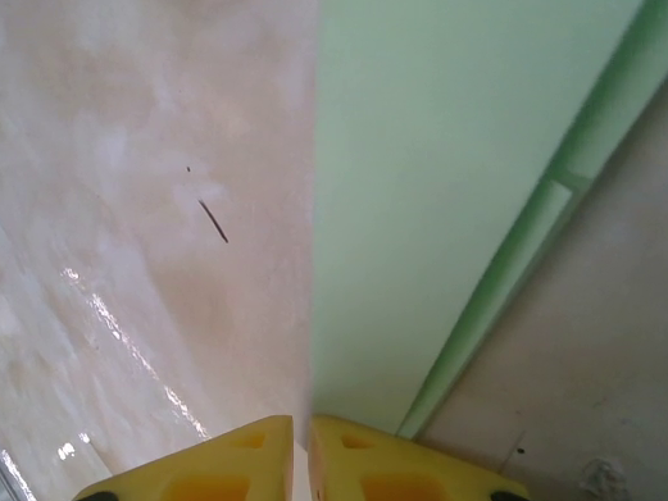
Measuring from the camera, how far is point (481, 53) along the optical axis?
6.3 cm

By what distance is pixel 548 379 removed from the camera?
6.5 cm

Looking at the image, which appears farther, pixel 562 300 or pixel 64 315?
pixel 64 315

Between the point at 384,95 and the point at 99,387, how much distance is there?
117 millimetres

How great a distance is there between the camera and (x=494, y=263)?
0.219 ft

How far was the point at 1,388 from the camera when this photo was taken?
188 mm

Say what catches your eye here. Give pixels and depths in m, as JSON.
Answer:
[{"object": "paper", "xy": [445, 128], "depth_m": 0.067}]

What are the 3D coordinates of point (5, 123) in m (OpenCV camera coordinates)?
(-0.093, -0.036, 0.136)

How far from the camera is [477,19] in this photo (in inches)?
2.46

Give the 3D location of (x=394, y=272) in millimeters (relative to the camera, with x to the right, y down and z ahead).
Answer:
(9, 3, 76)

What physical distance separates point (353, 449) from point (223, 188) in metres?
0.050

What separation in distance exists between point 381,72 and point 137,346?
8.9 cm

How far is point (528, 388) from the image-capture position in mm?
67

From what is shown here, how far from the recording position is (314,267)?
0.273 ft

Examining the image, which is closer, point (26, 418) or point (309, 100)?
point (309, 100)

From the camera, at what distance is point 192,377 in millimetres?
110

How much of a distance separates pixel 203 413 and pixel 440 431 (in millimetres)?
58

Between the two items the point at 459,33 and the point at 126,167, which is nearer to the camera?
the point at 459,33
